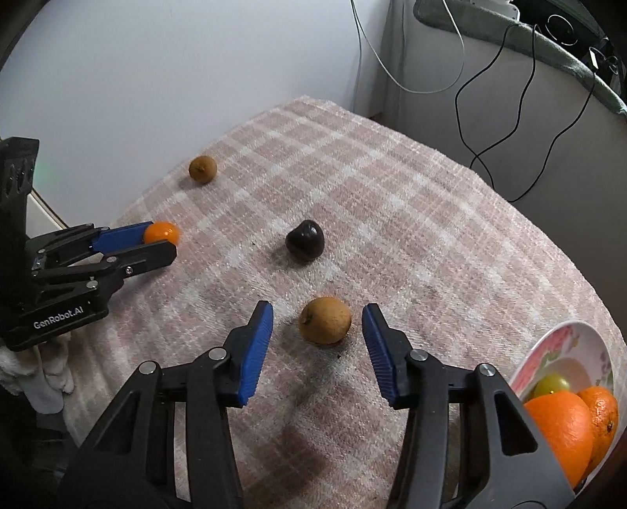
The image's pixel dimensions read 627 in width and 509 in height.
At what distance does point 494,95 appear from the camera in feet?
0.863

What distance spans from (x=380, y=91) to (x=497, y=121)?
0.263 m

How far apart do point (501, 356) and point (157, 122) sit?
36.7cm

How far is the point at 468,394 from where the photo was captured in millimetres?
59

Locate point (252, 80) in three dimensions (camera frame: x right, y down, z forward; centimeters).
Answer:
(-7.9, -21.2, 24.5)

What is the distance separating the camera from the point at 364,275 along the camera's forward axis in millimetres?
149

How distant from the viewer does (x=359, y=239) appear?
0.162 m

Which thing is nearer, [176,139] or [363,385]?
[363,385]

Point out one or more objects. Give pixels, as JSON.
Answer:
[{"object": "green fruit", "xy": [553, 385]}]

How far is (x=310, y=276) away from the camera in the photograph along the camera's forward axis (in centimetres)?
15.0

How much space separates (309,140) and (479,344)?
8.93 inches

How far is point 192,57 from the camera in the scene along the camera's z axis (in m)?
0.171

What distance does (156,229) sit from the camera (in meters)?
0.152

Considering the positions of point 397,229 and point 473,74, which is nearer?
point 397,229

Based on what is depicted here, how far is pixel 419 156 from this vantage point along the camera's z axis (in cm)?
20.5

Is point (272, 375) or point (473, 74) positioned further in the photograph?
point (473, 74)

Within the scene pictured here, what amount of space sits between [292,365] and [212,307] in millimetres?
62

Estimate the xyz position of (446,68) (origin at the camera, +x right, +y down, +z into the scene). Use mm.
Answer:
(243, -330, 303)
